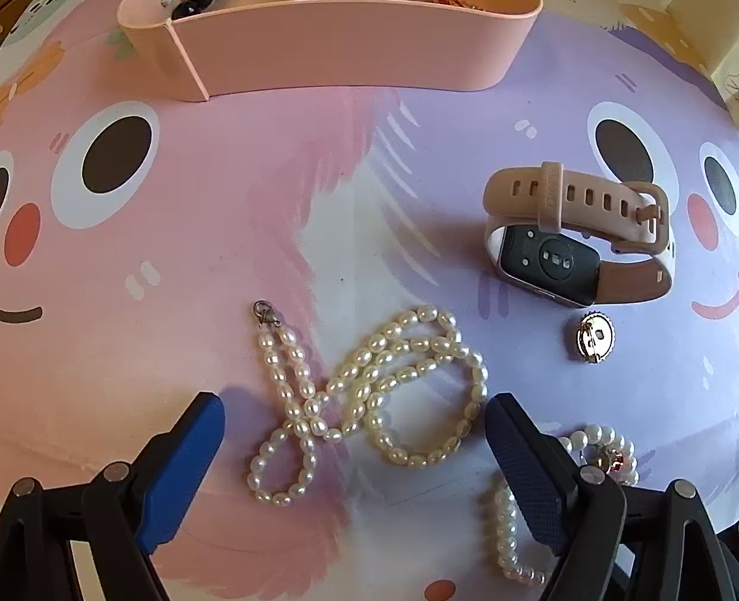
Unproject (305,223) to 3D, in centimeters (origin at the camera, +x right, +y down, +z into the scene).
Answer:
(-2.3, -2.8, 12.8)

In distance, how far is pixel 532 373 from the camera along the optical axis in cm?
12.3

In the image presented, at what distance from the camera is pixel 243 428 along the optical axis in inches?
4.57

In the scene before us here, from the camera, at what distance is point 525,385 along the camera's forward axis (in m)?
0.12

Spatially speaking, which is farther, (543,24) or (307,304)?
(543,24)

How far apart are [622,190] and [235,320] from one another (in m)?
0.13

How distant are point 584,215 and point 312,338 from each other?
0.09 m

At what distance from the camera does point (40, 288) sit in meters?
0.12

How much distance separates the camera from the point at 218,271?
12.4cm

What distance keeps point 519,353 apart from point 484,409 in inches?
0.93

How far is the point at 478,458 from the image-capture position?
0.12m

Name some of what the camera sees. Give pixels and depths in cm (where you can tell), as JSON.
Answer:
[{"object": "pink tray", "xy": [329, 46], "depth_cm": 11.3}, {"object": "small gold pendant", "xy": [597, 337], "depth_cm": 12.2}, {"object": "cartoon-face mat", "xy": [175, 254], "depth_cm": 12.4}, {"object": "long pearl necklace", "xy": [371, 397]}, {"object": "pink smartwatch", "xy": [579, 236]}]

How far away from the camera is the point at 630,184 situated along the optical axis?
0.253 ft

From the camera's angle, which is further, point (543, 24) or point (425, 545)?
point (543, 24)

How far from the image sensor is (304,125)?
13.4cm

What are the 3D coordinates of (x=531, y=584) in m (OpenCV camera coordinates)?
(0.071, 0.121, 0.110)

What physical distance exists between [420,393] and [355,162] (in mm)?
87

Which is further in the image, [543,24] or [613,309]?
[543,24]
